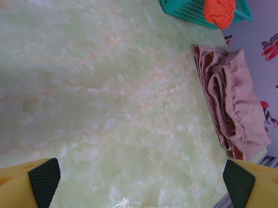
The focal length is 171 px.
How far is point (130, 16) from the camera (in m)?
0.349
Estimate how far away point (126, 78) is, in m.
0.295
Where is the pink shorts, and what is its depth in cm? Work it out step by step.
Position in the image: (243, 95)
Opposite edges: (217, 50), (251, 159)
Span in pixels = √((251 - 217)² + (159 - 50)²) = 114 px
Physical span ≈ 33.4 cm
Distance from the camera = focal length × physical span / span in pixels = 171 × 33.4 / 114 = 50.1 cm
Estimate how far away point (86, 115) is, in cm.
23.3
